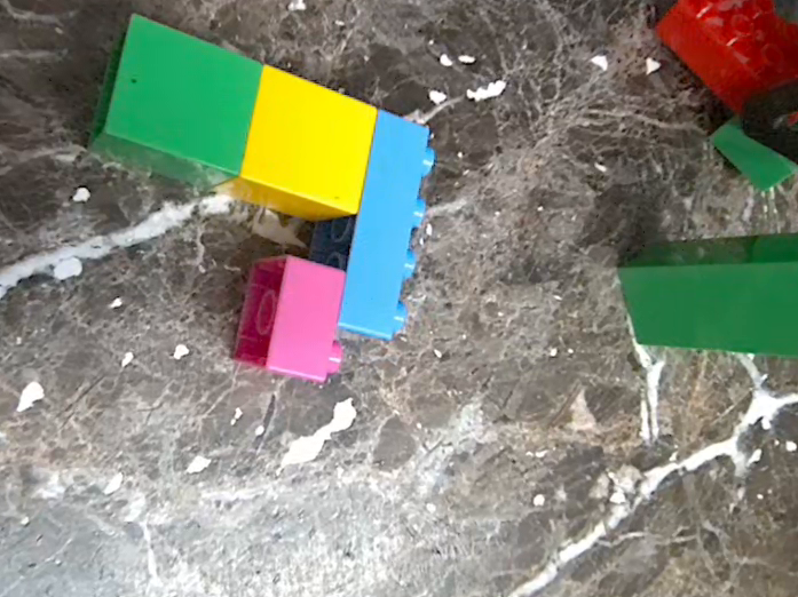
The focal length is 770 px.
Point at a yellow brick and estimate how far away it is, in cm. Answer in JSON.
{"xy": [310, 137], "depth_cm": 22.5}
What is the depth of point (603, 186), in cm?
31.1
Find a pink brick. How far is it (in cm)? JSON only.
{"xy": [295, 289], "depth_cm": 22.2}
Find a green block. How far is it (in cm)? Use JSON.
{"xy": [753, 295], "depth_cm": 26.1}
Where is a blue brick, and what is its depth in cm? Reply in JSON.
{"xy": [379, 243], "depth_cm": 23.3}
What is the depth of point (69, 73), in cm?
22.9
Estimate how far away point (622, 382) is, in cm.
31.2
